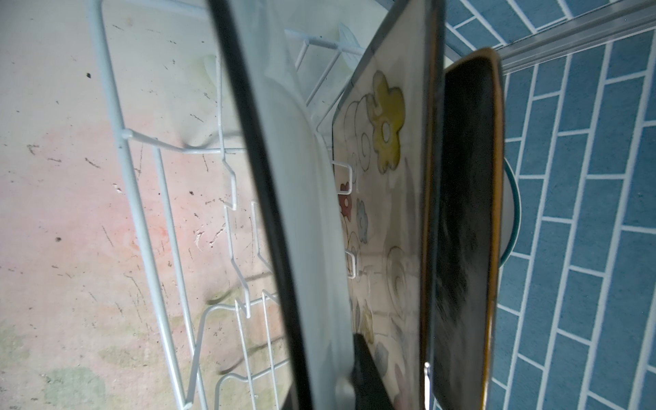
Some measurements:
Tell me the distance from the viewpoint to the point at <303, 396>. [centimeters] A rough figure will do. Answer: 6 centimeters.
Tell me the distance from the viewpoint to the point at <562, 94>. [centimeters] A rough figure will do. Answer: 37 centimeters.
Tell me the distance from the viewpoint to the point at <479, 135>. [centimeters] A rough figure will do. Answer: 11 centimeters.
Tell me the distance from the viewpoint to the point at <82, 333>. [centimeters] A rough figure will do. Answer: 19 centimeters.
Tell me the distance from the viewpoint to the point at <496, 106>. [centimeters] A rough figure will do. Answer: 10 centimeters.
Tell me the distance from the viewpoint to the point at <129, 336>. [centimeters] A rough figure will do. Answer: 21 centimeters.
